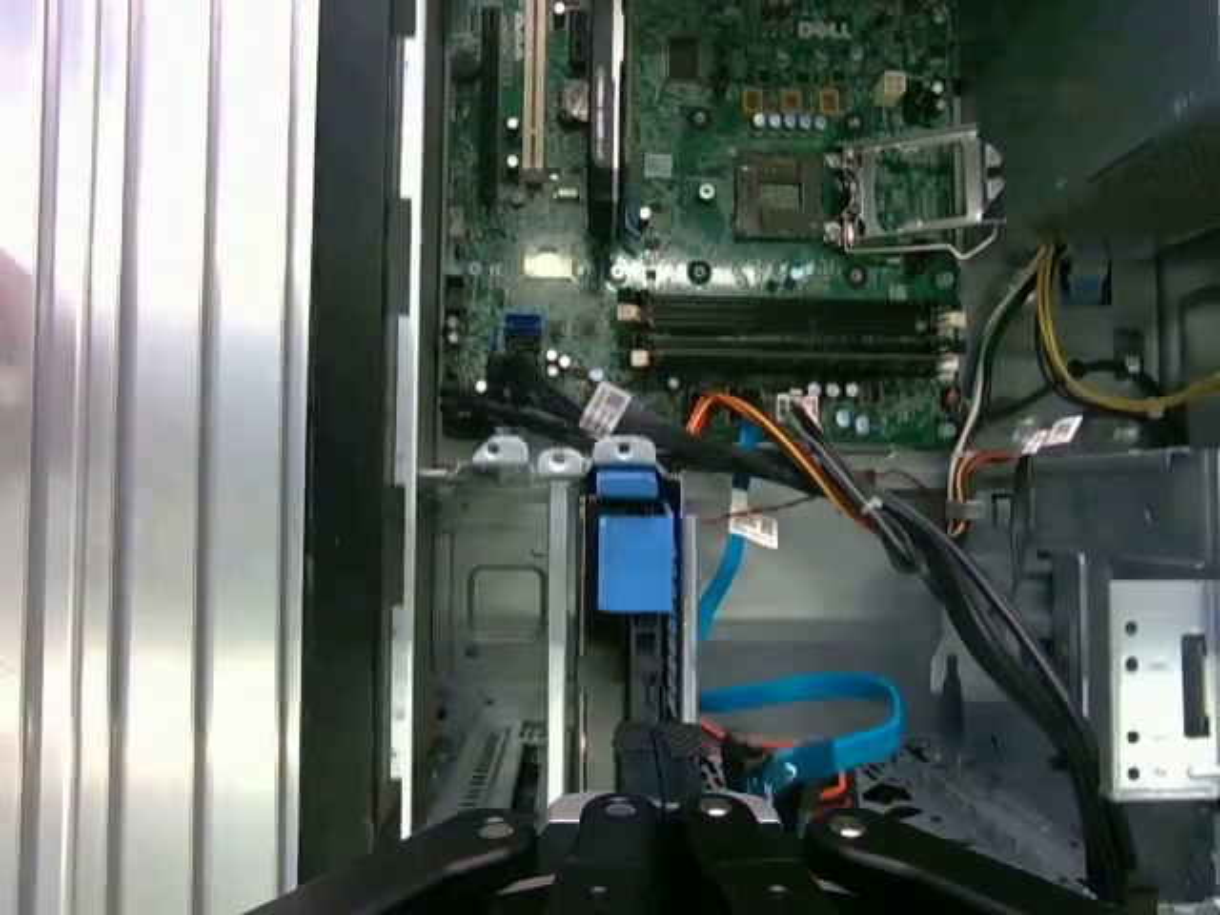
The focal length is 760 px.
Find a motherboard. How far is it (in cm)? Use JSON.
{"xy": [706, 191], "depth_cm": 35.7}
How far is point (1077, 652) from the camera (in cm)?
27.5
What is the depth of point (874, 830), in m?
0.115
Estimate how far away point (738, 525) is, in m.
0.303
